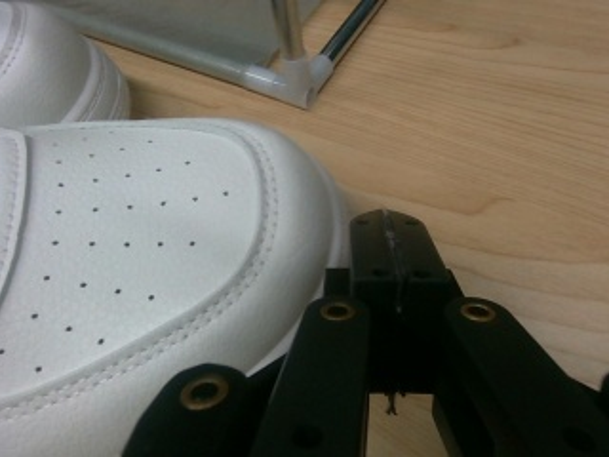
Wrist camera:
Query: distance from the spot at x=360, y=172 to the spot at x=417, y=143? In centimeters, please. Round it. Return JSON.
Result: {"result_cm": 3}
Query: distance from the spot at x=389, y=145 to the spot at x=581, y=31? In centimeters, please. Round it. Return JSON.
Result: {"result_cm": 12}
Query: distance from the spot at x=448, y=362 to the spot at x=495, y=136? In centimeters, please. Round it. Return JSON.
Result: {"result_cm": 13}
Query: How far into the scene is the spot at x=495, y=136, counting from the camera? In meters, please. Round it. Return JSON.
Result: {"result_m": 0.17}
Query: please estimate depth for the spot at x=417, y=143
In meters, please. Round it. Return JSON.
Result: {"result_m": 0.18}
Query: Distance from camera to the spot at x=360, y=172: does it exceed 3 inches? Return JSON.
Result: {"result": true}
